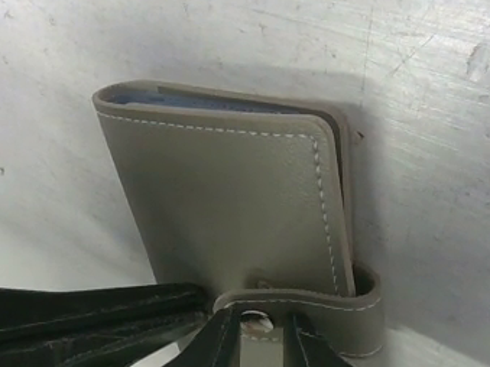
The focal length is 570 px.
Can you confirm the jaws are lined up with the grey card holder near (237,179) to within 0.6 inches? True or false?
false
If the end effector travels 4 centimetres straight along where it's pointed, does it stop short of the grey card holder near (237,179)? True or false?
false
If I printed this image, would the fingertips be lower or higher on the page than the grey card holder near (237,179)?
lower
